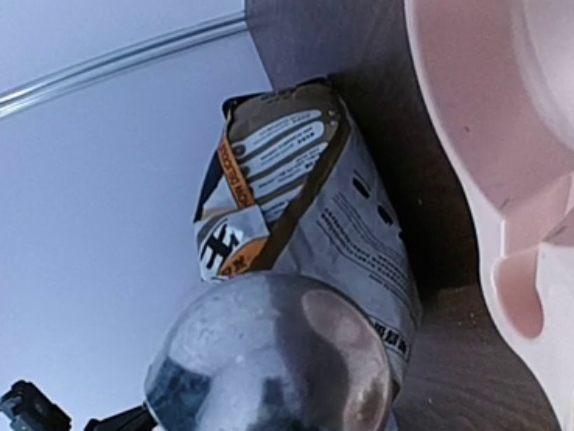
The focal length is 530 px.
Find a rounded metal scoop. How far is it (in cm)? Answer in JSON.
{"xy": [271, 372], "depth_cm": 9.5}
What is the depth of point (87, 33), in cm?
78.1
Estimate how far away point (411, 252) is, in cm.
43.8
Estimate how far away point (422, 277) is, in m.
0.432
